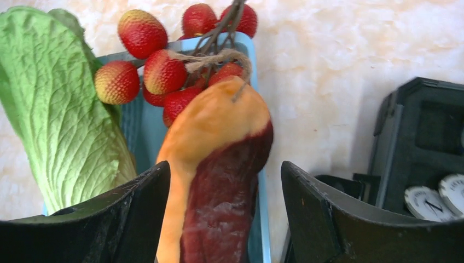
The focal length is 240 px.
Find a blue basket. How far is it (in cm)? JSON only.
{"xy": [144, 131], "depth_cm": 29.6}
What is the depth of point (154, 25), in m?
0.195
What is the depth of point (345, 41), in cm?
26.3
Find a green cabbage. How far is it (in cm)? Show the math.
Position in the image: (65, 124)
Endpoints: (9, 121), (93, 84)
Apparent span = sqrt((93 - 9)^2 + (121 - 84)^2) = 92 px
Real span: about 7.3 cm
Depth = focal length * real span / apparent span = 240 * 7.3 / 92 = 19.0 cm
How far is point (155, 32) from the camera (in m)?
0.194
